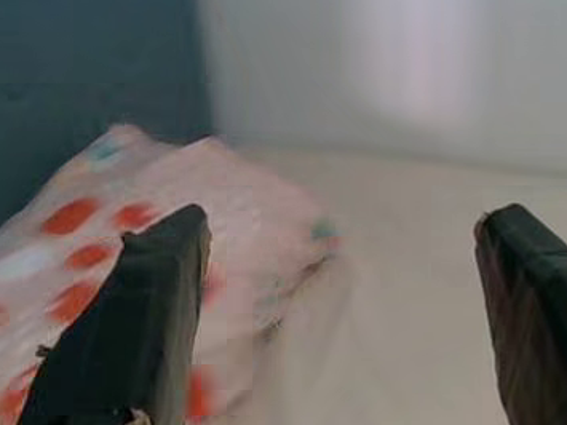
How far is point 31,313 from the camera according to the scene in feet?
1.852

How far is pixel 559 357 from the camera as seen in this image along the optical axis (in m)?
0.075

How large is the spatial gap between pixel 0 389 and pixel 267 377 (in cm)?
27.1

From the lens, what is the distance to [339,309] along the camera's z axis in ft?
2.537

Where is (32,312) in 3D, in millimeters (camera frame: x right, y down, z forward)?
(-217, 85, 567)

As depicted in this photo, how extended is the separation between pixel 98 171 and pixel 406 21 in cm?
52.6

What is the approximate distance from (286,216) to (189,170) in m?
0.133

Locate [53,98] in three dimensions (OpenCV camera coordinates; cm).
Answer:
(-30.8, -15.3, 84.9)

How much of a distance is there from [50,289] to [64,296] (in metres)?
0.017

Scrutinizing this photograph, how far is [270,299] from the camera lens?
0.720 m

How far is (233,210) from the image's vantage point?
742 millimetres

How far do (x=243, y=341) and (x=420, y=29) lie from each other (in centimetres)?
58.8

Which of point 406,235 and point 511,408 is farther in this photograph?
point 406,235

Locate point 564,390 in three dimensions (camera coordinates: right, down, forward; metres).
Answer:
(0.031, 0.020, 0.074)

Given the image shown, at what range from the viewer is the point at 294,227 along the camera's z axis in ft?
2.615

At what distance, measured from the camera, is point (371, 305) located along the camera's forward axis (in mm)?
775

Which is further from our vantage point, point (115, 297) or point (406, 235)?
point (406, 235)

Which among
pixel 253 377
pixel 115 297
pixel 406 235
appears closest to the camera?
pixel 115 297

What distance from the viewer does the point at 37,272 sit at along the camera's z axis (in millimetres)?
613

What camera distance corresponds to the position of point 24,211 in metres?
0.731

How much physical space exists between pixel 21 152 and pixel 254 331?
1.264 feet

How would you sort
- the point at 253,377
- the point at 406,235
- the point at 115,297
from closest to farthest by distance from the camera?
the point at 115,297, the point at 253,377, the point at 406,235
